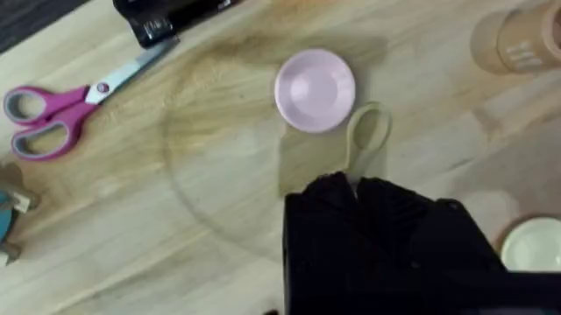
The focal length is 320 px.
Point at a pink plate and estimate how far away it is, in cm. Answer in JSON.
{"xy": [315, 90], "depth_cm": 31.9}
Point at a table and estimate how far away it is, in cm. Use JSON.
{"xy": [219, 218], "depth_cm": 34.8}
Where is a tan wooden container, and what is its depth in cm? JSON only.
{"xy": [517, 39], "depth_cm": 28.3}
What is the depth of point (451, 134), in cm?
32.6
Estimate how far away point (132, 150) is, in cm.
34.1
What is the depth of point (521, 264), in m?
0.34
